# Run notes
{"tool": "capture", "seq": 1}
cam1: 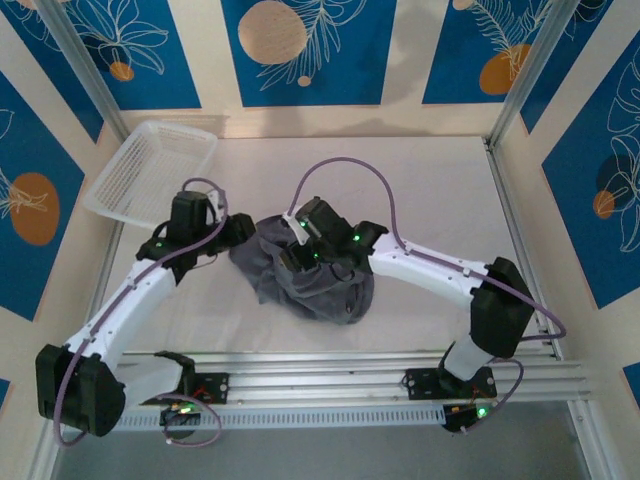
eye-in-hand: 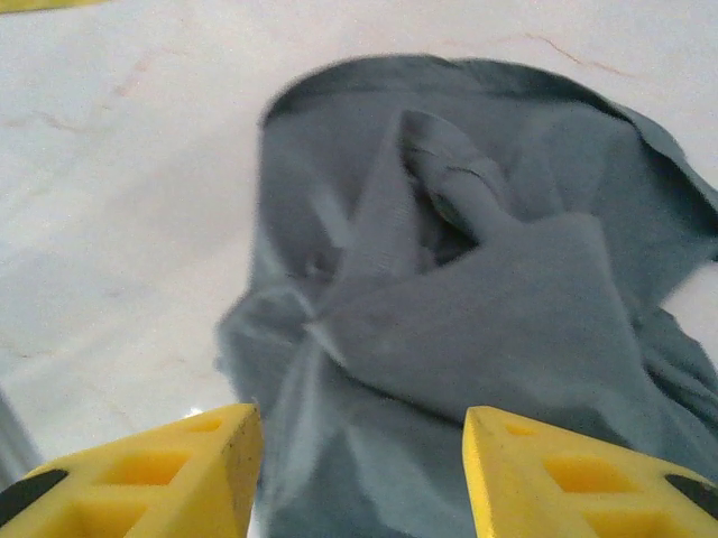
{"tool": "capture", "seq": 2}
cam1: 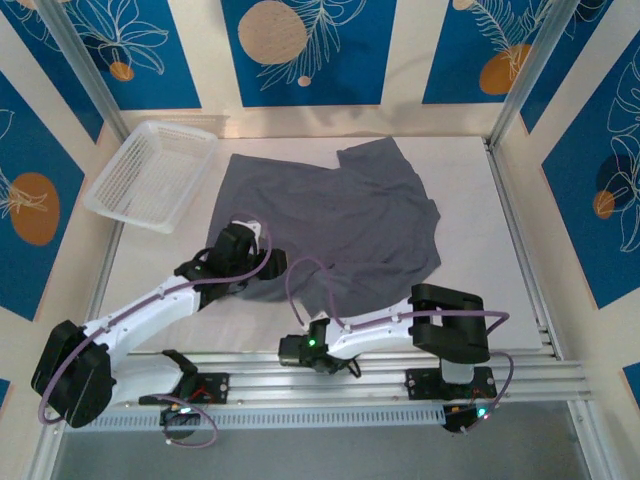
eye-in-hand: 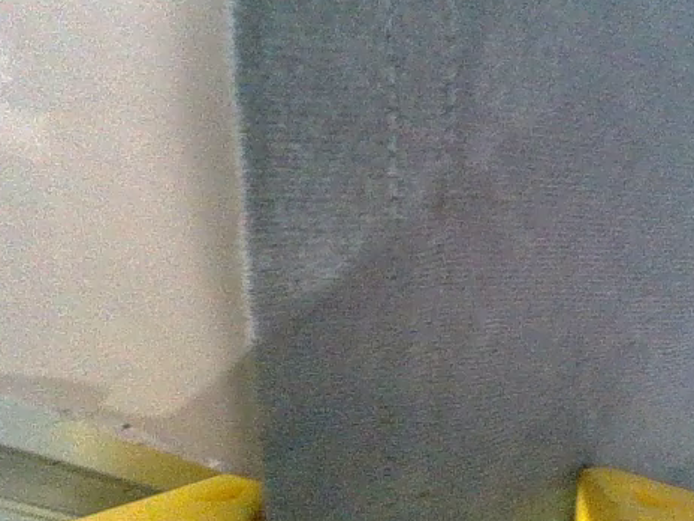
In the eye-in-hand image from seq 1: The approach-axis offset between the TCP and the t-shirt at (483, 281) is 7.4 centimeters.
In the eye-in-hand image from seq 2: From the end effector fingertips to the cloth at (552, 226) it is 4.7 centimeters.
